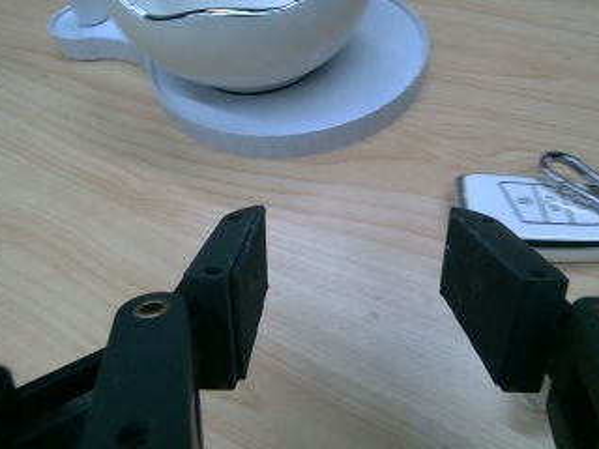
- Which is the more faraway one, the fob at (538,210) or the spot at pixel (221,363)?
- the fob at (538,210)
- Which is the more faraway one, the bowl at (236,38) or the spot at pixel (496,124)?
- the spot at pixel (496,124)
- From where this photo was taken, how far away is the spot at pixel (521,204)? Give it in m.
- 0.161 m
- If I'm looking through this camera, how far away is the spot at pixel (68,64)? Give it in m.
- 0.283 m
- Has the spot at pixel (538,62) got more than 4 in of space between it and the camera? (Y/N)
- Y
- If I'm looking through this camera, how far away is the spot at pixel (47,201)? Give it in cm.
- 21.2 cm
